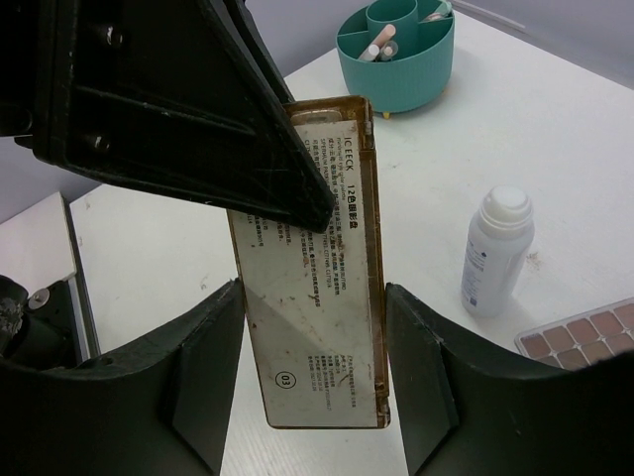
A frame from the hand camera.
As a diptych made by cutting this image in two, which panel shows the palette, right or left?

right

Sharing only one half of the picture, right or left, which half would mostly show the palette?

right

